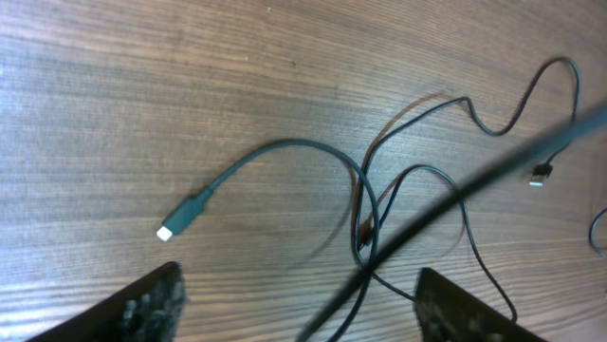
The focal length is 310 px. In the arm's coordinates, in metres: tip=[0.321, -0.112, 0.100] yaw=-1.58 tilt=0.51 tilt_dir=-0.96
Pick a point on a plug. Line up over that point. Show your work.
Plug: pixel (542, 170)
Spot straight below the gripper: (229, 195)
Error right in the picture ≈ 0.340 m
Error up in the picture ≈ -0.003 m
Picture right, in the arm's axes = (cos(yaw), sin(yaw)) = (cos(-1.58), sin(-1.58)) = (-0.009, -1.000)
Picture up, in the arm's axes = (-sin(yaw), cos(yaw)) = (1.000, -0.009)
Move = error right · picture right + error up · picture up = 0.340 · (-0.009, -1.000) + (-0.003) · (1.000, -0.009) = (-0.006, -0.340) m
New position = tip + move = (0.321, -0.112) + (-0.006, -0.340) = (0.315, -0.452) m
Length of the move = √((-0.006)² + (-0.340)²) = 0.340 m
Already lined up (within 0.02 m)? 0.340 ≥ 0.02, so no
